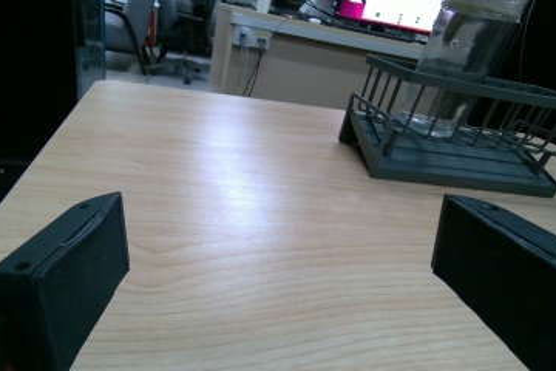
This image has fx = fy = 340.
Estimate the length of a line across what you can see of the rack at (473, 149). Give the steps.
True size ≈ 10.5 cm
Opposite edges: (450, 185), (470, 82)
Size in the image = √((470 − 450)² + (185 − 82)²) = 105 px
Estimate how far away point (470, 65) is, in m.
0.297
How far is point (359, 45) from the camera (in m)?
1.588
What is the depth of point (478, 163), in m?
0.366
